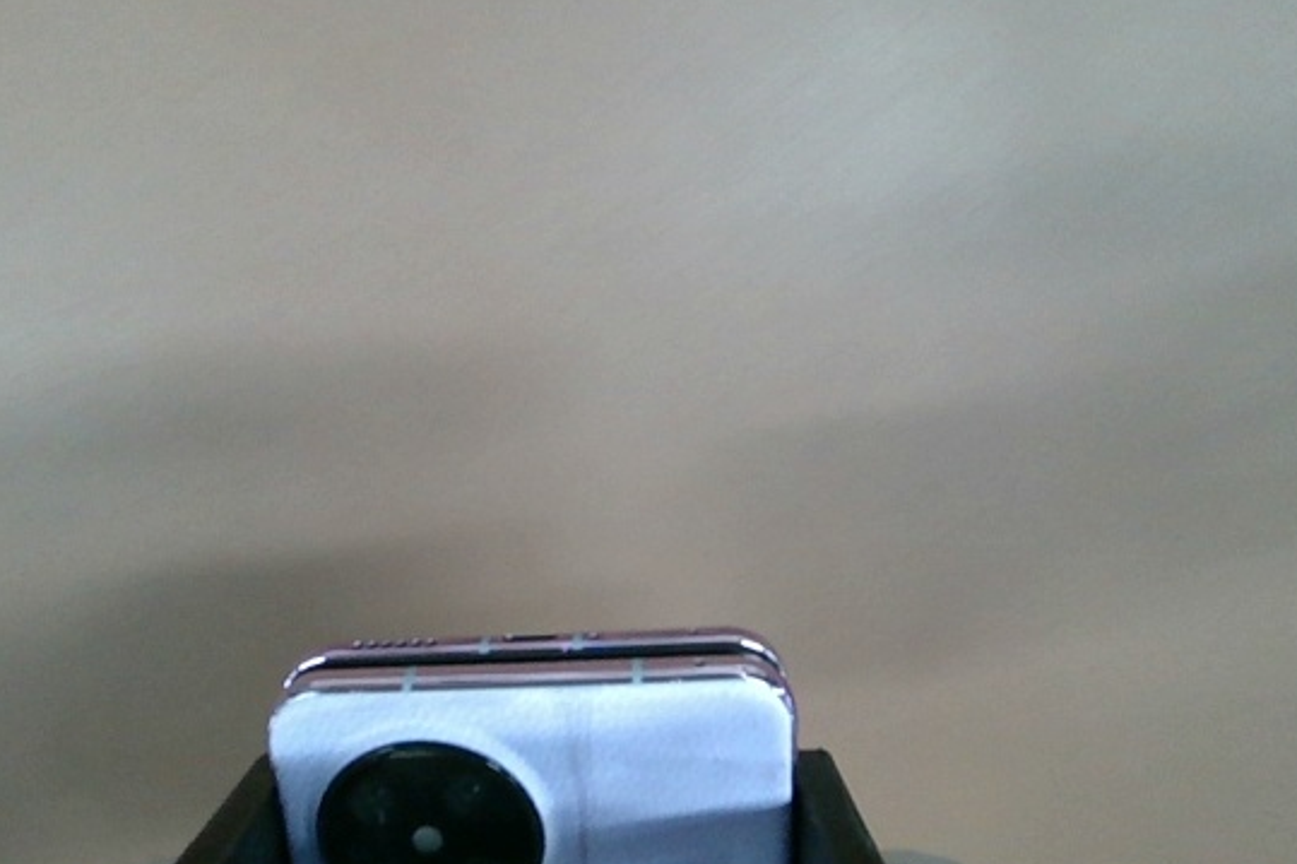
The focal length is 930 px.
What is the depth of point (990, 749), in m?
0.343
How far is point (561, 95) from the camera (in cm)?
28.8
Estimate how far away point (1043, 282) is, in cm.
31.2
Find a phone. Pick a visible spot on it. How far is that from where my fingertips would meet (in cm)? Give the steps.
Where the fingertips would meet: at (546, 776), depth ≈ 16.4 cm
Phone: at (537, 833), depth ≈ 13.5 cm
Ahead = object depth - fingertip depth = 13.5 - 16.4 = -2.9 cm
Right of the fingertips ≈ 0.1 cm
Down from the fingertips ≈ -0.2 cm
Total distance = √(ahead² + right² + down²) = √((-2.9)² + 0.1² + (-0.2)²) = 2.9 cm
